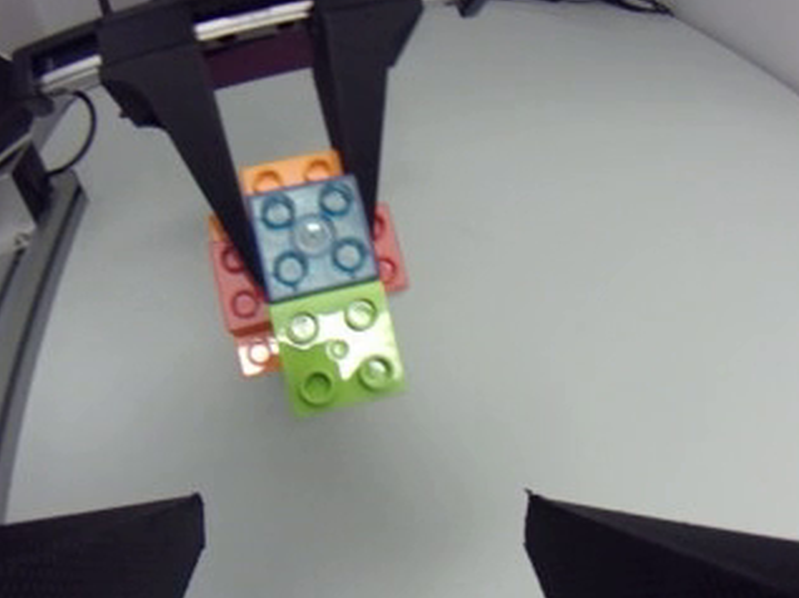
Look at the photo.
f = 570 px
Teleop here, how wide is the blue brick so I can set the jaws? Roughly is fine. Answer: Approx. 30 mm.
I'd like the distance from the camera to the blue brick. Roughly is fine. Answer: Approx. 153 mm.
